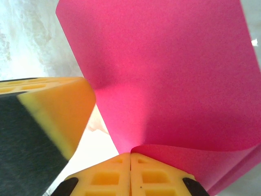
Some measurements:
Prompt: Is point [76, 159] in front of point [247, 165], as seen from the camera? Write 1 for yes and 0 for no.
Response: 0

Prompt: Can you estimate how far point [247, 165] is from the paper at [171, 73] (m)?
Response: I'd say 0.049 meters.

Prompt: Is it more than 0.03 meters from the camera to the paper at [171, 73]? Write 1 for yes and 0 for no.
Response: 1

Prompt: Checking: how far is point [35, 37] from my camera right now (m)?
Response: 0.151 meters.

Prompt: Of the two, point [158, 123] and point [223, 116], which one is farther back?
Response: It would be point [158, 123].

Prompt: Of point [107, 143] and point [190, 176], which has the smaller depth?
Response: Point [190, 176].

